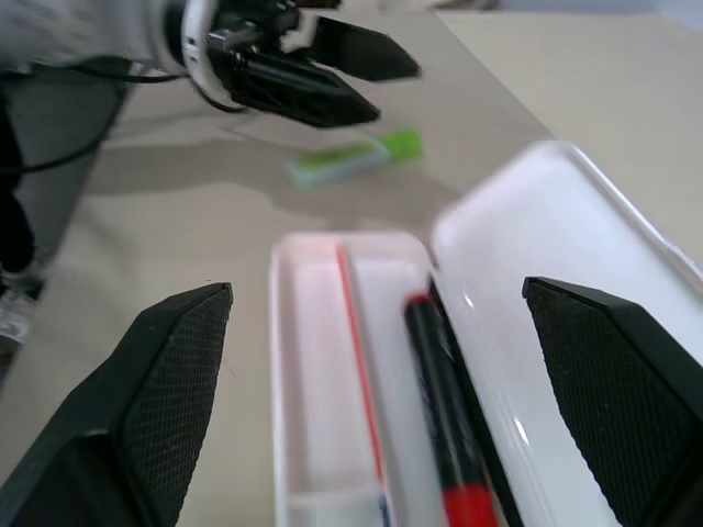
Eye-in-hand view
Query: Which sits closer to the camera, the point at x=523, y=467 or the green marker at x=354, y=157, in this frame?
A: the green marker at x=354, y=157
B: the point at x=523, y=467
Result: B: the point at x=523, y=467
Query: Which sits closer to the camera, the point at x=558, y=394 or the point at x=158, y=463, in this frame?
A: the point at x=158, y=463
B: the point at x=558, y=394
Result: A: the point at x=158, y=463
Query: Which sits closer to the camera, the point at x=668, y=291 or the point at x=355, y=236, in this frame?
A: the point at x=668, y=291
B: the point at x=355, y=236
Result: A: the point at x=668, y=291
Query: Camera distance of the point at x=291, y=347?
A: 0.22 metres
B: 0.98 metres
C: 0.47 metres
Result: A: 0.22 metres
